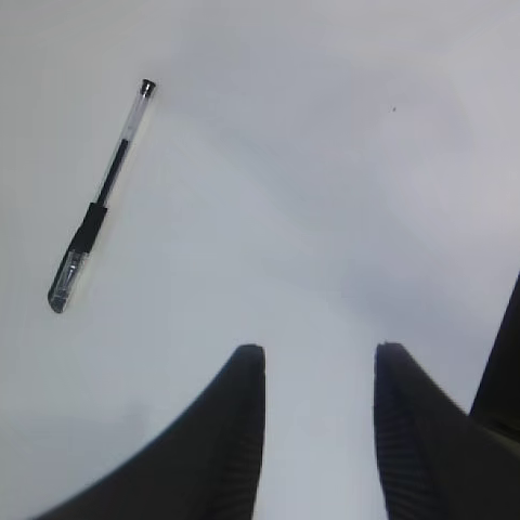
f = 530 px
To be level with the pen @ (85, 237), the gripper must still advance one hundred ninety-nine millimetres.
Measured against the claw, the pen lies left.
